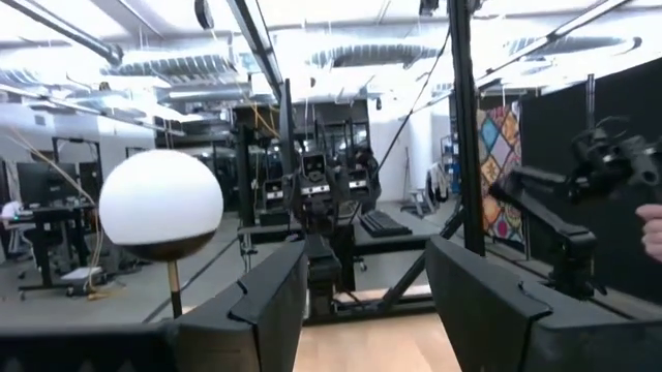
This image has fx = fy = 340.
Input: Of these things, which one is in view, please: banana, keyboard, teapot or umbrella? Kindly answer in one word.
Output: Keyboard
Input: What's the distance from my viewpoint to the lamp ball located at 160,202? Answer in a sentence.
Output: The range from the camera to the lamp ball located at 160,202 is 0.53 meters.
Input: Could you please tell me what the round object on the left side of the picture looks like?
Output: A white ball on a thin stick
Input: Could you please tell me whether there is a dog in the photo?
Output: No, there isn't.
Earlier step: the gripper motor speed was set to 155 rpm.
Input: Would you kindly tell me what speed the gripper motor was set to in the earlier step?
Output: The gripper motor speed was set to 155 rpm.
Input: What's the depth to the spot at pixel 397,99? Answer in a sentence.
Output: The spot at pixel 397,99 lies at roughly 5.29 meters from the camera.
